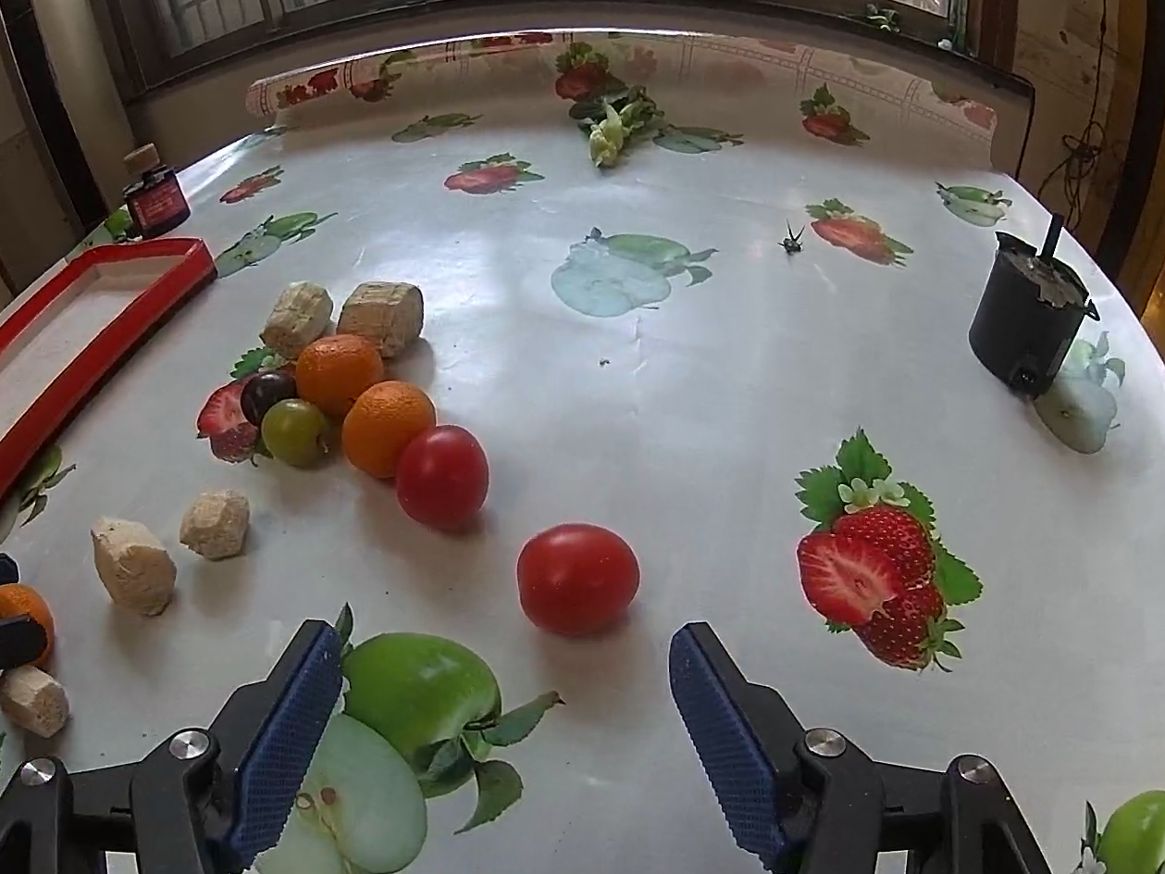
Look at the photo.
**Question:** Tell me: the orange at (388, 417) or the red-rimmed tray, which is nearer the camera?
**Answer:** The orange

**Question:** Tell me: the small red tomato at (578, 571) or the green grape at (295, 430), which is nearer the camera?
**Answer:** The small red tomato

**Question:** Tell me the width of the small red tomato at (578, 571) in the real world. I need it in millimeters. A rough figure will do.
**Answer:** ~34 millimeters

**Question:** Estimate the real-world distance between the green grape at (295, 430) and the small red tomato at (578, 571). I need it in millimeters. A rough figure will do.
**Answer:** ~123 millimeters

